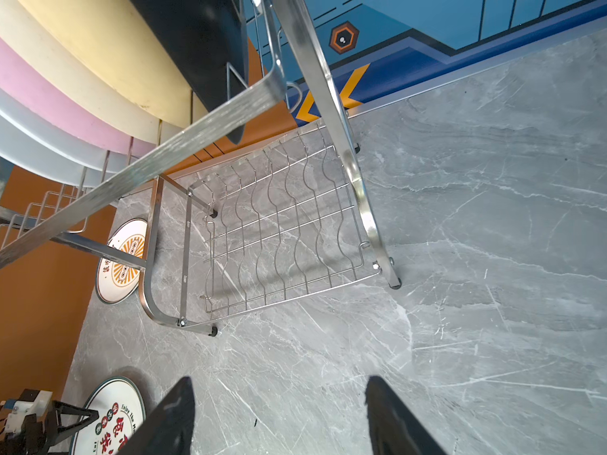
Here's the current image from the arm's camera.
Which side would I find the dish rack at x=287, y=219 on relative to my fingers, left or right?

right

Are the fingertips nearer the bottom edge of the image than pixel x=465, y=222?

yes

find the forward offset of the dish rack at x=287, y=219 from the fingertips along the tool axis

approximately 39.0 cm

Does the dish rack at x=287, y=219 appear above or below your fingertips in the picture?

above

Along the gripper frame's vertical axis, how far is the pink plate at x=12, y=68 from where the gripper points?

up by 9.5 cm

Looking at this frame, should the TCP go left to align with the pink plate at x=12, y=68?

yes

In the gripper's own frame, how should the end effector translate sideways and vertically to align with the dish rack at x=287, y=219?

right by 2.0 cm, then down by 11.1 cm

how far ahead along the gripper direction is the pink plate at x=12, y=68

approximately 7.7 cm

